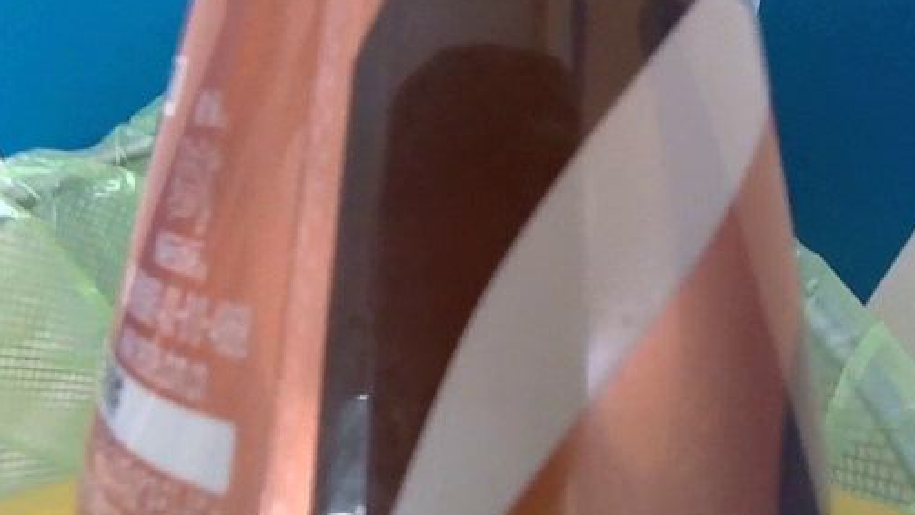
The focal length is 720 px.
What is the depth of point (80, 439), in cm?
23.6
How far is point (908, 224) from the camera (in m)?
0.22
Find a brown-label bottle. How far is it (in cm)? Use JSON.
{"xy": [459, 381], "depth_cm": 4.9}
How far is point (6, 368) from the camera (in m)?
0.21
